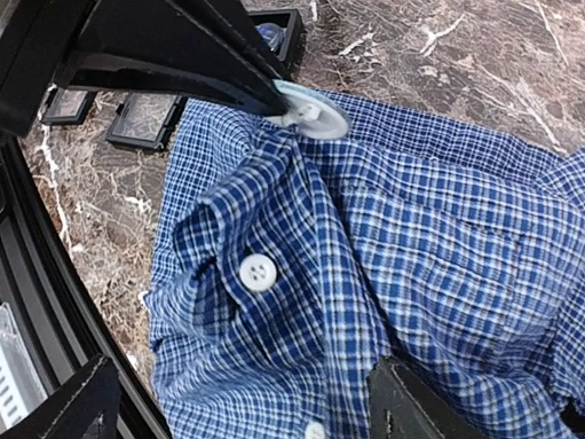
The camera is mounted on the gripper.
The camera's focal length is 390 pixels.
Question: What's the spacing between the jaw tips and the garment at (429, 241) in metres? No need to be exact. Just the number.
Answer: 0.08

